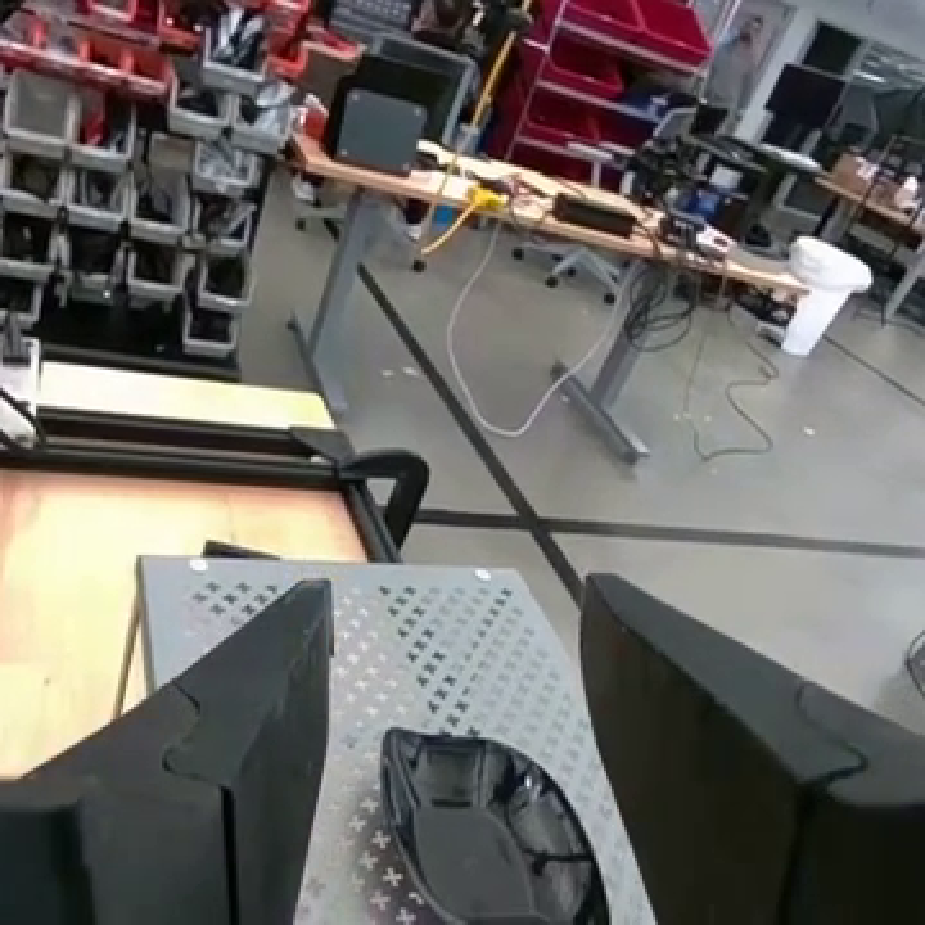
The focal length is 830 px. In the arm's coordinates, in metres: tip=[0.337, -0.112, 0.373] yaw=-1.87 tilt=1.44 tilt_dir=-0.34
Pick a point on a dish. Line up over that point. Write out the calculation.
Dish: pixel (481, 802)
Where the gripper would land: below the image
Offset right in the image ~ 0.094 m
Offset up in the image ~ 0.146 m
Image right, in the arm's axes = (cos(yaw), sin(yaw)) = (cos(-1.87), sin(-1.87)) = (-0.295, -0.956)
Image up, in the arm's axes = (-sin(yaw), cos(yaw)) = (0.956, -0.295)
Move = offset right * image right + offset up * image up = 0.094 * (-0.295, -0.956) + 0.146 * (0.956, -0.295) = (0.112, -0.133) m
New position = tip + move = (0.337, -0.112) + (0.112, -0.133) = (0.449, -0.245) m
Length of the move = sqrt(0.112**2 + (-0.133)**2) = 0.174 m
Lined up already (within 0.02 m)? 0.174 >= 0.02, so no
